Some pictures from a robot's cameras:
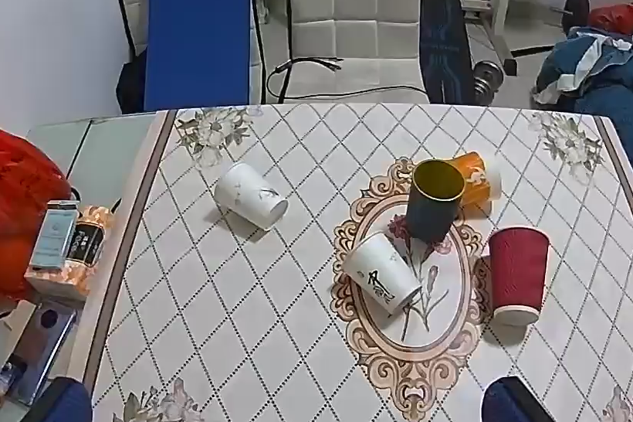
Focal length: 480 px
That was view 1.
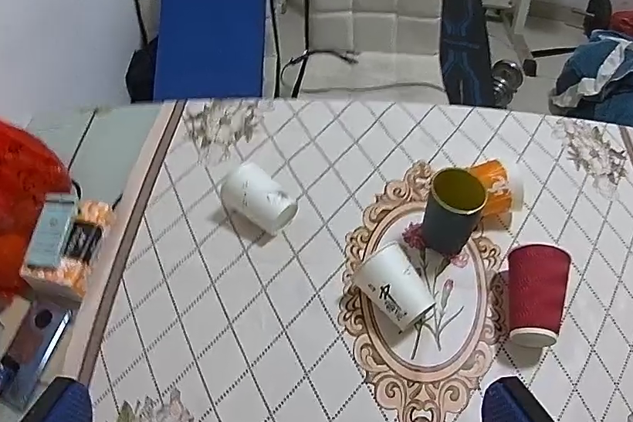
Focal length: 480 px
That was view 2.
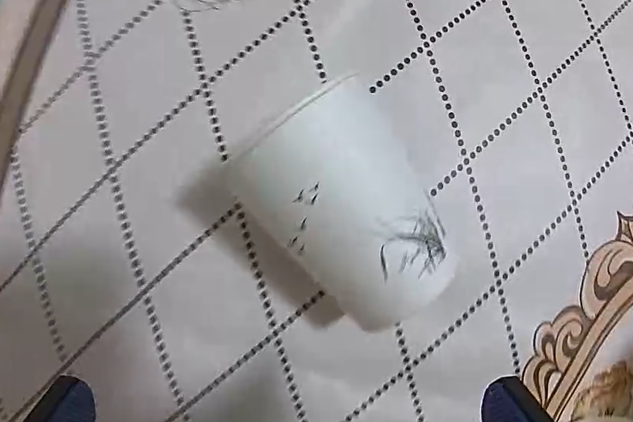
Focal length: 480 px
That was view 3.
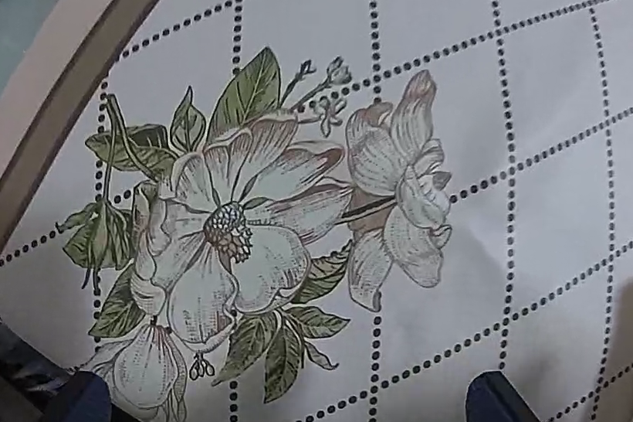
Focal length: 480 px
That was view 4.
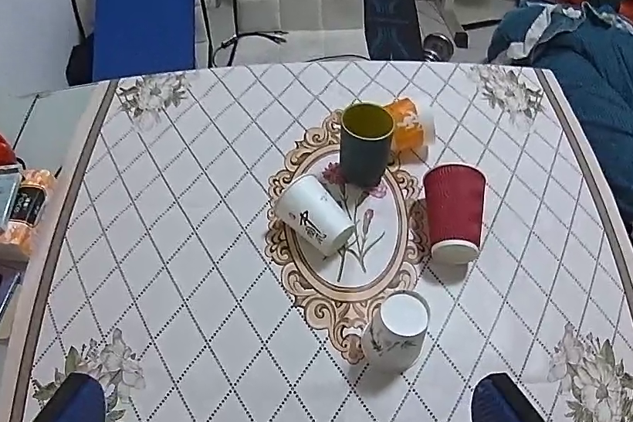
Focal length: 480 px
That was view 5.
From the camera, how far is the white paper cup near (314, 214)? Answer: 57.2 centimeters
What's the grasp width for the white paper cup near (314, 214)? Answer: 6.3 centimeters
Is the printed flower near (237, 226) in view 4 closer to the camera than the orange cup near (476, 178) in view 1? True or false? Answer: true
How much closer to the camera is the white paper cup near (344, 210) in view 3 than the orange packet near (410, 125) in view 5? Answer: 48.5 centimeters
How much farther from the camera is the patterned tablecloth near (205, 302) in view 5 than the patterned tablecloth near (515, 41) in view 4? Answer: 39.8 centimeters
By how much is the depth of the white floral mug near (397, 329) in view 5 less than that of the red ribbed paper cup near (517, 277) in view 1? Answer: 7.8 centimeters
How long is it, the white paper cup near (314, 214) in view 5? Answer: 10.2 centimeters
